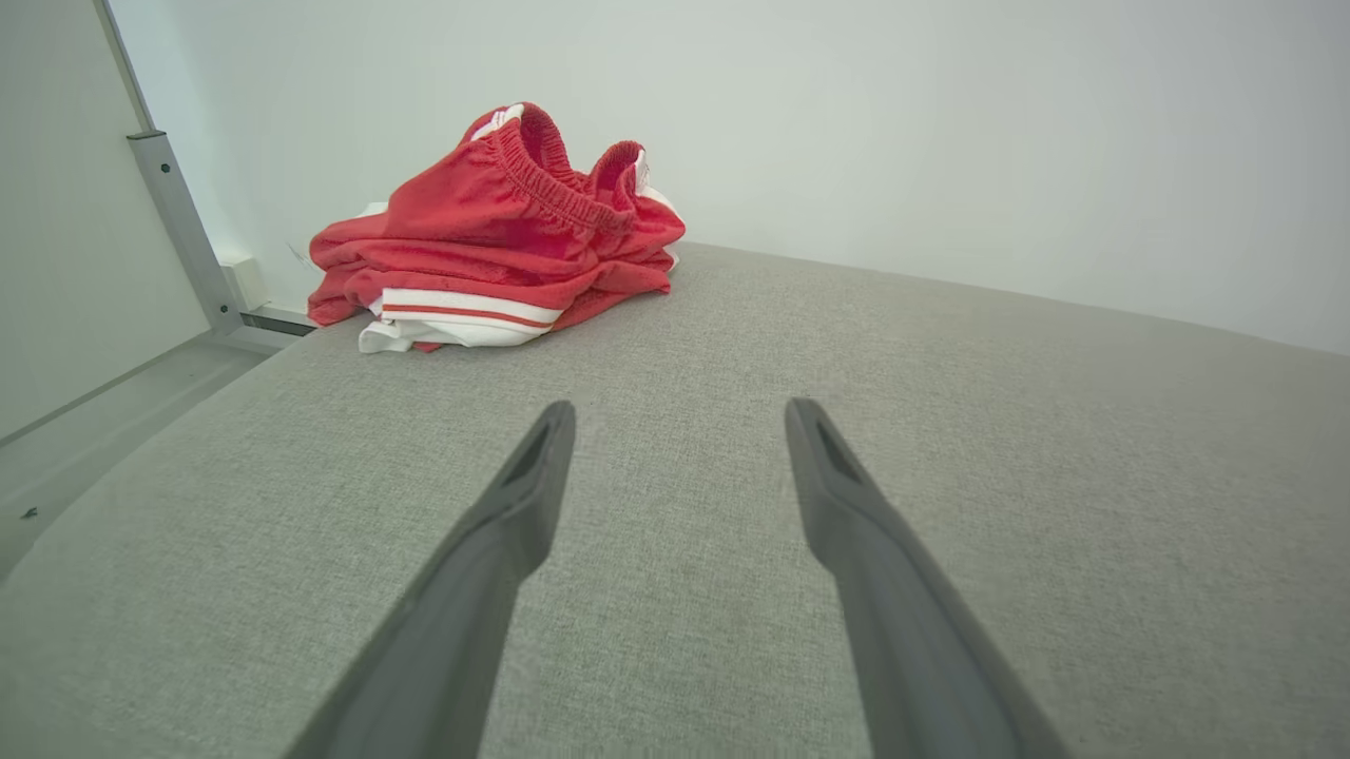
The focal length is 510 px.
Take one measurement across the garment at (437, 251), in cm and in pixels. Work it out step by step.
Actual span ~ 25.4 cm
Edge pixels: (310, 297), (646, 177)
Span in the image = sqrt((646 - 310)**2 + (297 - 177)**2) = 357 px
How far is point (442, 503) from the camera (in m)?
0.23
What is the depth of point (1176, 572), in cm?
21.1
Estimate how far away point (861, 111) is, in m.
0.57
